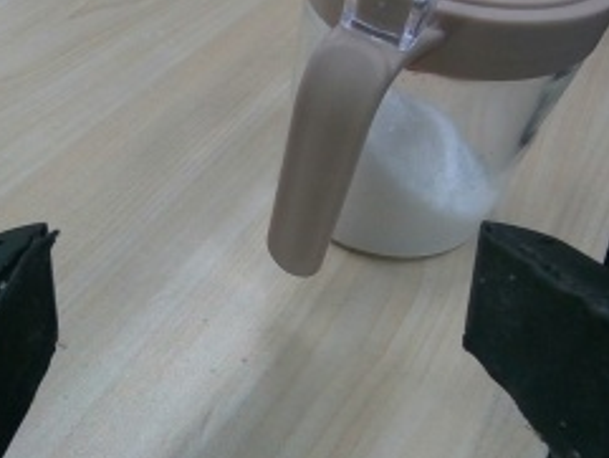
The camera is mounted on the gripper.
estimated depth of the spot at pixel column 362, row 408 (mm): 163
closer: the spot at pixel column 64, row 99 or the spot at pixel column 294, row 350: spot at pixel column 294, row 350
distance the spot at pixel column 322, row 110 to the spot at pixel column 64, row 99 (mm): 151
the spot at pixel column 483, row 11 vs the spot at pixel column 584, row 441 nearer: spot at pixel column 584, row 441
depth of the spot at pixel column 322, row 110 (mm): 120
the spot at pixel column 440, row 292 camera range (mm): 192
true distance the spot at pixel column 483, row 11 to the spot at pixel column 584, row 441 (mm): 88
